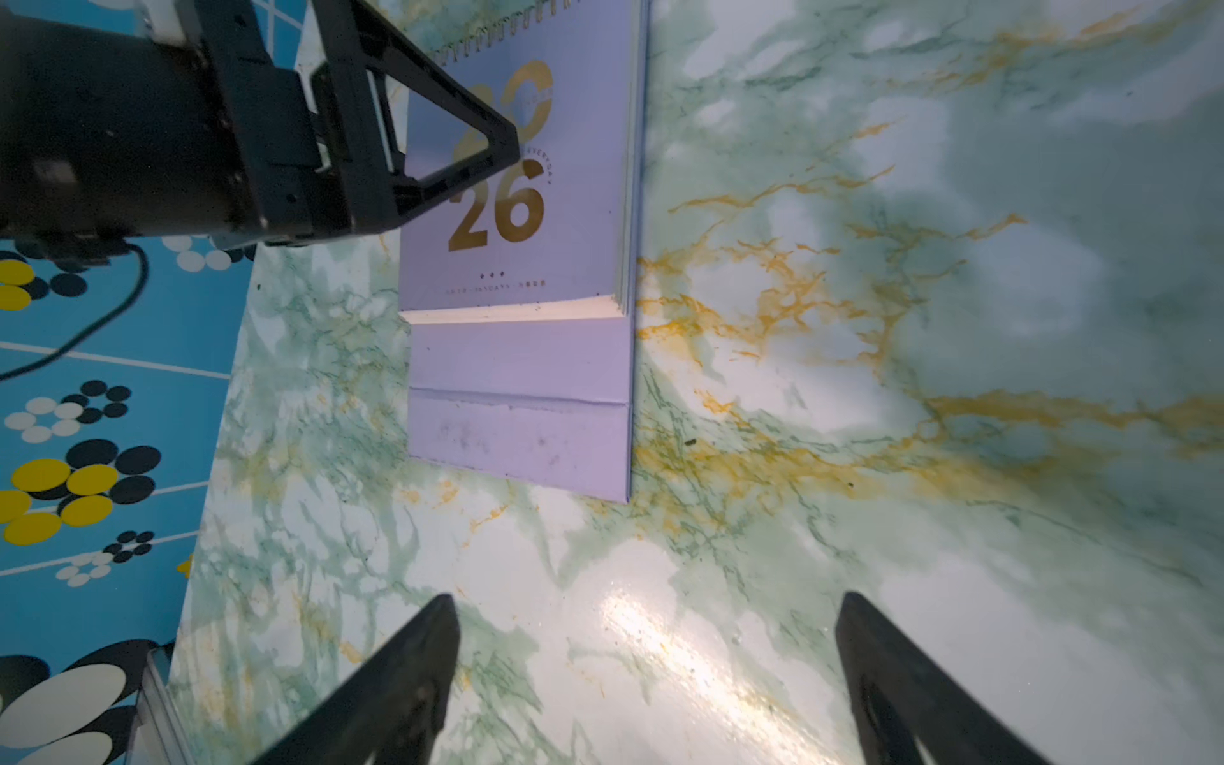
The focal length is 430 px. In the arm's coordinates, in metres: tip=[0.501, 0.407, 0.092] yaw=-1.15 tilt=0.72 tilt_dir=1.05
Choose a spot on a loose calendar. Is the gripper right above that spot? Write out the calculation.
Loose calendar: pixel (524, 370)
Where the gripper would land: (727, 539)
Offset right in the picture ≈ -0.100 m
Offset up in the picture ≈ 0.063 m
Picture right, in the arm's axes = (cos(yaw), sin(yaw)) = (cos(-1.15), sin(-1.15)) = (0.408, -0.913)
Picture up, in the arm's axes = (-sin(yaw), cos(yaw)) = (0.913, 0.408)
Move = offset right × picture right + offset up × picture up = -0.100 × (0.408, -0.913) + 0.063 × (0.913, 0.408) = (0.017, 0.117) m
New position = tip + move = (0.501, 0.407) + (0.017, 0.117) = (0.518, 0.524) m
Length of the move = √(0.017² + 0.117²) = 0.118 m
Lined up (within 0.02 m)? 0.118 ≥ 0.02, so no
